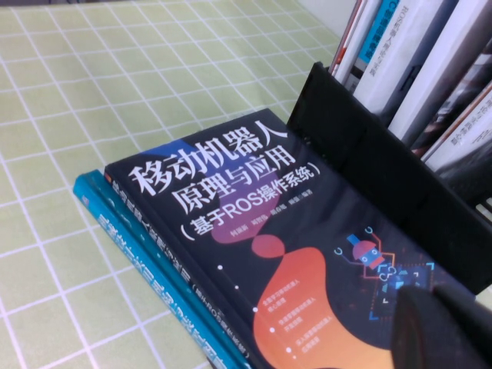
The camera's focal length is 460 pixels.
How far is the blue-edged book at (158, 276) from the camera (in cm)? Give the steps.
True size ≈ 2.2 cm
Opposite edges: (149, 284), (173, 265)
Apparent size = √((173 - 149)² + (284 - 265)²) = 31 px
Distance from the camera = focal length × true size / apparent size = 460 × 2.2 / 31 = 32.6 cm
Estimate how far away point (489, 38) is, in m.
0.36
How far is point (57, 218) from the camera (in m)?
0.39
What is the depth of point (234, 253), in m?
0.33
